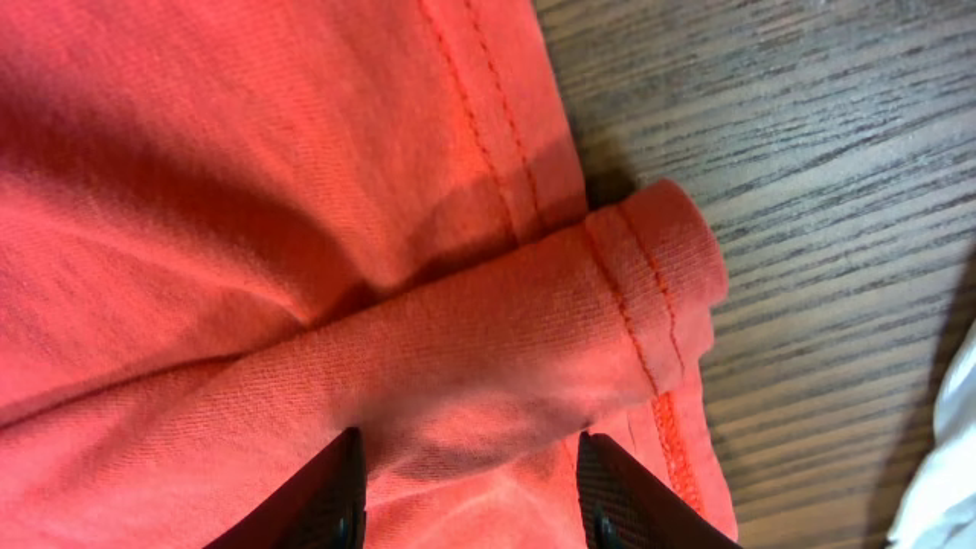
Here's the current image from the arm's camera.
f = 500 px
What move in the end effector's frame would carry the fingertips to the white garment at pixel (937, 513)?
right: 12.4 centimeters, down: 4.4 centimeters, forward: 2.4 centimeters

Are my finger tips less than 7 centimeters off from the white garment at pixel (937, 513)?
no

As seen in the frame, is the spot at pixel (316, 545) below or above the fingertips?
below

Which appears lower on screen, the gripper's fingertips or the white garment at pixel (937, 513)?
the white garment at pixel (937, 513)

